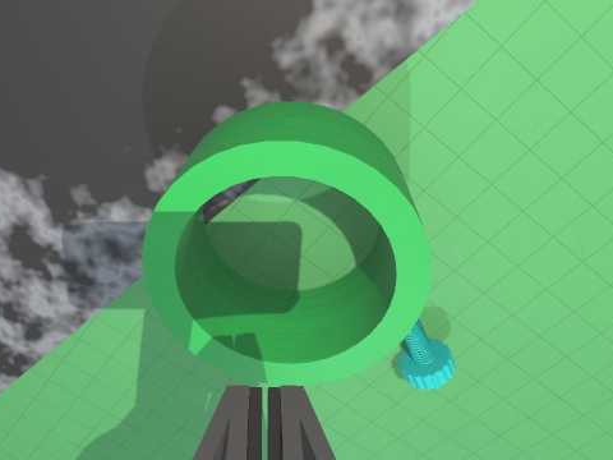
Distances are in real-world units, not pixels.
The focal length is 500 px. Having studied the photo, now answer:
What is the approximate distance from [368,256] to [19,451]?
0.813ft

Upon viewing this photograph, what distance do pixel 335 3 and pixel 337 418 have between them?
0.674 feet

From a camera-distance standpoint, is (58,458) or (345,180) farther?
(58,458)

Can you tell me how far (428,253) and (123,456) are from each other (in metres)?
0.235

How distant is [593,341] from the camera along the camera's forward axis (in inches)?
9.62

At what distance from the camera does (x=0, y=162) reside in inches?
8.10

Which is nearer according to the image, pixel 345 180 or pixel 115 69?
pixel 345 180

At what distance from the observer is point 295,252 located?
226 mm

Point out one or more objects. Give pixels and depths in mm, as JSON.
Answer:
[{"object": "bolt", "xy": [425, 360], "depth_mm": 231}]

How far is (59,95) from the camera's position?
0.630 ft

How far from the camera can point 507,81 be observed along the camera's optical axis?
18.9cm

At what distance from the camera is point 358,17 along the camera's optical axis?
0.178 meters

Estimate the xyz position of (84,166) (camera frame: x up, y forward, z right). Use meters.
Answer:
(0.027, 0.206, -0.093)

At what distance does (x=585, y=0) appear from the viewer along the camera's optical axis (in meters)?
0.177

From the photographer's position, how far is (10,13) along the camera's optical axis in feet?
0.585

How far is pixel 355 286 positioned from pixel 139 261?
9.9 cm

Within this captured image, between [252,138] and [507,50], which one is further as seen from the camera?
[507,50]

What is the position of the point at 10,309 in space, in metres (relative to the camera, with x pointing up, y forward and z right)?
(-0.040, 0.242, -0.147)
